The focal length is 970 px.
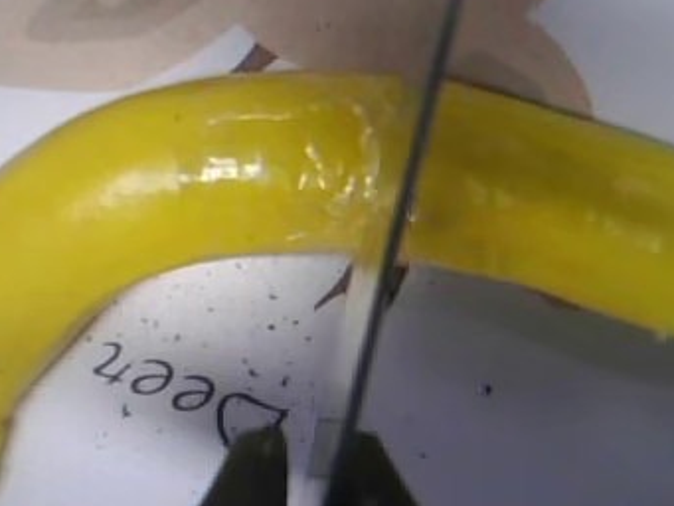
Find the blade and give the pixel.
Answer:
(431,68)

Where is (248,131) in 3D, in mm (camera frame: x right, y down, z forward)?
(-15, -21, 165)

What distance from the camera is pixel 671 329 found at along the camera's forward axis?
0.176 meters

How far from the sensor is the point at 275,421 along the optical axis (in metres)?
0.202

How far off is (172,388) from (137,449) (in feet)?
0.050

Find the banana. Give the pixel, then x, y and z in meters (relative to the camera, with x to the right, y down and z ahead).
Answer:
(224, 188), at (-0.019, -0.011, 0.166)

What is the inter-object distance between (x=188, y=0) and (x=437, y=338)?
8.5 centimetres

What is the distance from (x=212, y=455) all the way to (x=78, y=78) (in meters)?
0.083

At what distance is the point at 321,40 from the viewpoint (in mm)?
196

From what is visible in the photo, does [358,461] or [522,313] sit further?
[522,313]

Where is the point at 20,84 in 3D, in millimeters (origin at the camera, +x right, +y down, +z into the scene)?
(-65, -35, 196)

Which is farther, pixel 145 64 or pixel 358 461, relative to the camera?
pixel 145 64

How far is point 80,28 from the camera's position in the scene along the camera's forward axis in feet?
0.640

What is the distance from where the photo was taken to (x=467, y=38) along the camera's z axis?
196 millimetres

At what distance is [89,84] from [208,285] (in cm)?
4.8

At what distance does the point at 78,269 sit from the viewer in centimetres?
17.1

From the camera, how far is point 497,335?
0.661ft

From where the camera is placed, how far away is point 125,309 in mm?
199
